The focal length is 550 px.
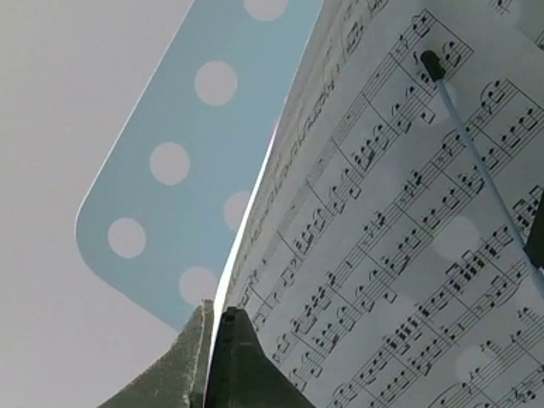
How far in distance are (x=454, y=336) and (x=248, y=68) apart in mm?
153

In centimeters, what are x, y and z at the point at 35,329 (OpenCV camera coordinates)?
(-18.6, 9.8, 41.7)

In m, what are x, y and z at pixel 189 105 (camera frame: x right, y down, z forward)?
(-0.039, -0.046, 0.261)

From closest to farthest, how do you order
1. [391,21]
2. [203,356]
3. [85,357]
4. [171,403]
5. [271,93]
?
[171,403] < [203,356] < [391,21] < [271,93] < [85,357]

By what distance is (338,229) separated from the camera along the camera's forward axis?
24.4cm

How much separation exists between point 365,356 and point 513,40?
0.147 meters

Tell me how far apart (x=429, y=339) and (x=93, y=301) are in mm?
266

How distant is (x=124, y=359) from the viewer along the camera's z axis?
416mm

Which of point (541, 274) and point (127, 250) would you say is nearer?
point (541, 274)

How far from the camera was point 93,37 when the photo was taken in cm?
38.9

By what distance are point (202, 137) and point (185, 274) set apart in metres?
0.065

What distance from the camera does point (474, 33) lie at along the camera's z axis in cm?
23.6

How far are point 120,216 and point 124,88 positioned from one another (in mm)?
156

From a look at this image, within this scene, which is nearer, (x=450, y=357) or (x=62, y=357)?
(x=450, y=357)

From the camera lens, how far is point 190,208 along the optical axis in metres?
0.263

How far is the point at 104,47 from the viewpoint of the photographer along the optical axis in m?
0.389

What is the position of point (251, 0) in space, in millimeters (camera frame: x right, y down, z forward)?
(-9, -90, 255)

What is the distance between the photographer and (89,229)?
271 millimetres

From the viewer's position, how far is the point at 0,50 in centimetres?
39.4

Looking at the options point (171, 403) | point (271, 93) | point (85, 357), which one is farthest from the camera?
point (85, 357)

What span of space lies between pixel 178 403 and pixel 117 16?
1.178ft

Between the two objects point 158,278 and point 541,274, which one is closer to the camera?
point 541,274

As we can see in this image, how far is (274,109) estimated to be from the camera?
257 millimetres
